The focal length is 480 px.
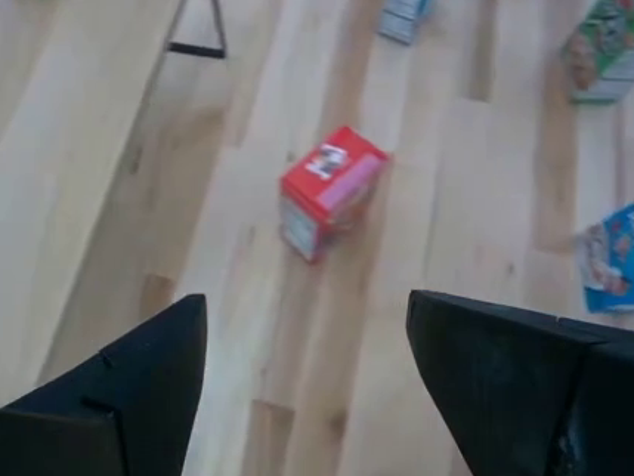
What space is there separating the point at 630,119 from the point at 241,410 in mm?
486

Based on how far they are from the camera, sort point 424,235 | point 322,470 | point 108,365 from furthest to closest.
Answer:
point 424,235 > point 322,470 > point 108,365

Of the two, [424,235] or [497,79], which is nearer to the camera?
[424,235]

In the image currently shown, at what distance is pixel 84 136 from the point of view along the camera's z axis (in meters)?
0.319

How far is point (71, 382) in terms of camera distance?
2.44 inches

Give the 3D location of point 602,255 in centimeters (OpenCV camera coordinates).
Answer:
(24.2, 1.4, 43.8)

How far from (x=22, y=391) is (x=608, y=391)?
0.300 meters

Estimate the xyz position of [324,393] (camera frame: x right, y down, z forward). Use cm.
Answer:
(0.5, 13.4, 41.7)

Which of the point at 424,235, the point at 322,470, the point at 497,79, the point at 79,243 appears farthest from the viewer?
the point at 497,79

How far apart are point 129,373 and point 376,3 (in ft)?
1.917

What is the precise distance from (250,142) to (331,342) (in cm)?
21.8

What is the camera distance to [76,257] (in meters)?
0.291

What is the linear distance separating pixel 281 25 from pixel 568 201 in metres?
0.356

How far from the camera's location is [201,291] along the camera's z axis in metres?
0.438

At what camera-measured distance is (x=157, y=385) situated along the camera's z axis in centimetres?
7.0

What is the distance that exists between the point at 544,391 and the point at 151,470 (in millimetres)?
56

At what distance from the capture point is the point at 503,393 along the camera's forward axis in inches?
2.97

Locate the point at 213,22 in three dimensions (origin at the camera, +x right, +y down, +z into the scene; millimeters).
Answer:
(-121, -249, 539)

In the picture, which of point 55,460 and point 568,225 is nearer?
point 55,460

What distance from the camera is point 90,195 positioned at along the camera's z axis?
12.04 inches

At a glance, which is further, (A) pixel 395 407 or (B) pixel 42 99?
(A) pixel 395 407

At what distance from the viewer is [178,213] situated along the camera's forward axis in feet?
1.515

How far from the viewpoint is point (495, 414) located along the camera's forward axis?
7.8cm
